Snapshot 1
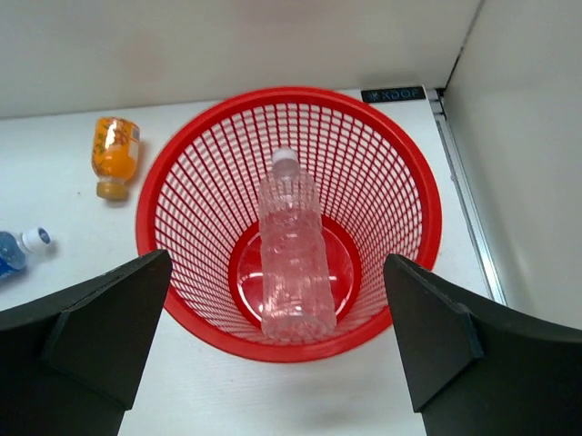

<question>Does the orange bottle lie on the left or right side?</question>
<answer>Left</answer>
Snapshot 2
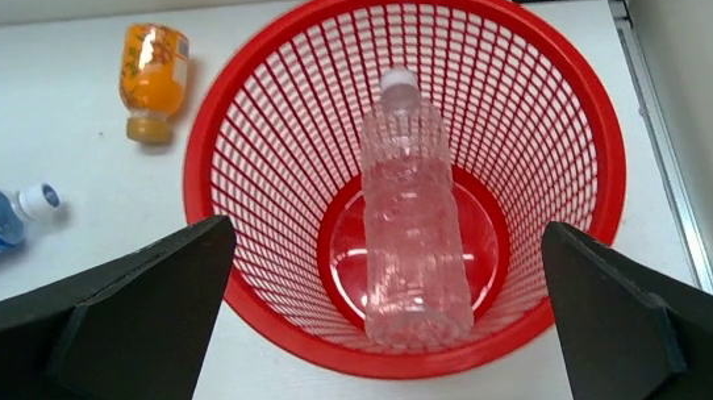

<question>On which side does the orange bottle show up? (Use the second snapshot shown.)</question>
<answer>Left</answer>
